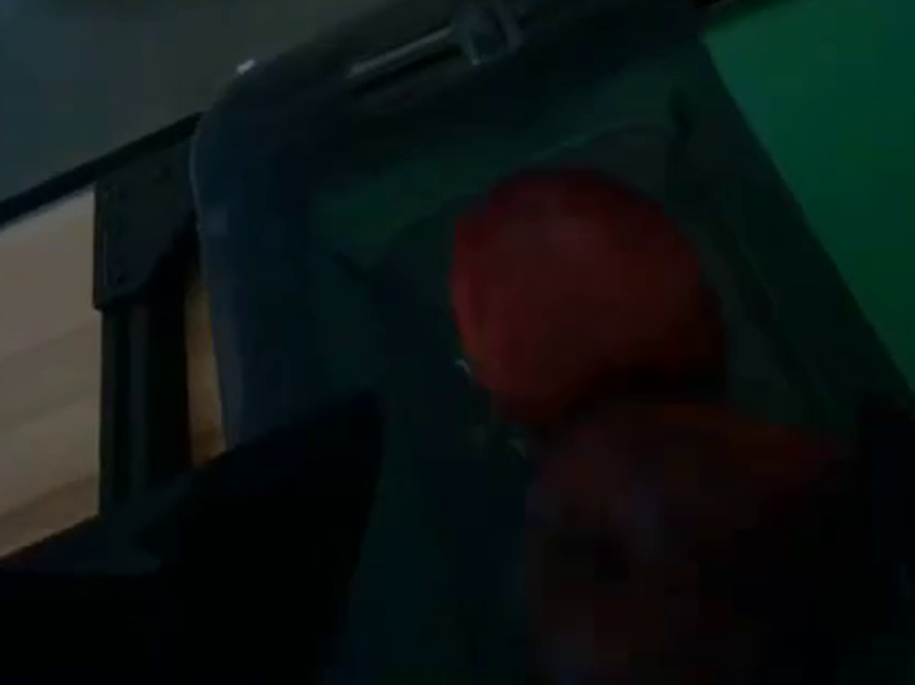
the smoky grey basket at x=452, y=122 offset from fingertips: left by 5.0 cm, up by 3.1 cm, forward by 15.3 cm
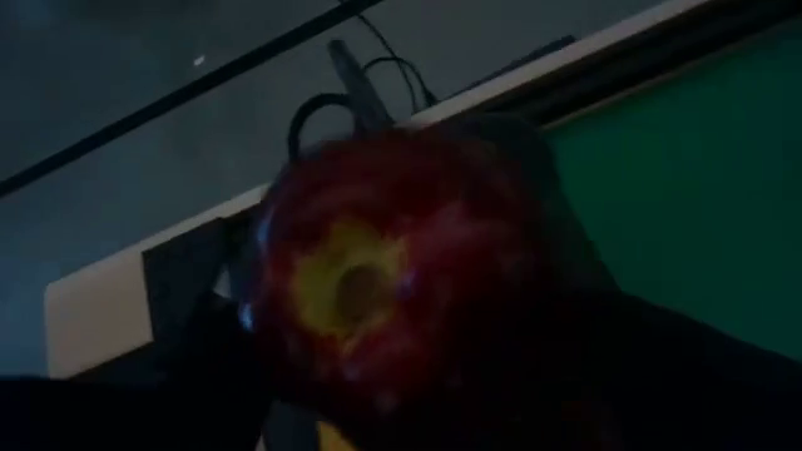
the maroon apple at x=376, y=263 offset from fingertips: left by 1.5 cm, up by 2.2 cm, back by 2.4 cm
